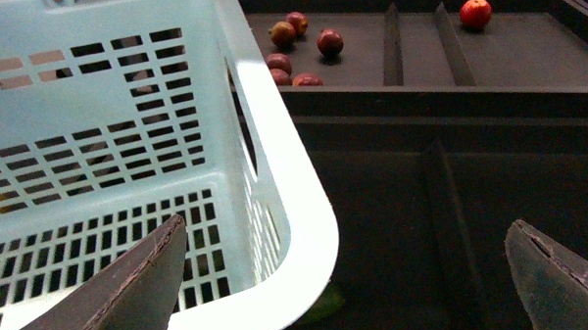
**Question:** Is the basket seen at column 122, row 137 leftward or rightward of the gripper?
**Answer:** Left.

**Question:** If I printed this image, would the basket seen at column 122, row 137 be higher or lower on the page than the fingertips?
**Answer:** Higher.

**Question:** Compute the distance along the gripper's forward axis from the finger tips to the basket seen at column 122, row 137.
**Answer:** Approximately 26.0 centimetres.

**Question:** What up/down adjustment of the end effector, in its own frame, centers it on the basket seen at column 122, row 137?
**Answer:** Down 11.6 centimetres.

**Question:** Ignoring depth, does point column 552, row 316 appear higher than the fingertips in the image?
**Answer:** No.

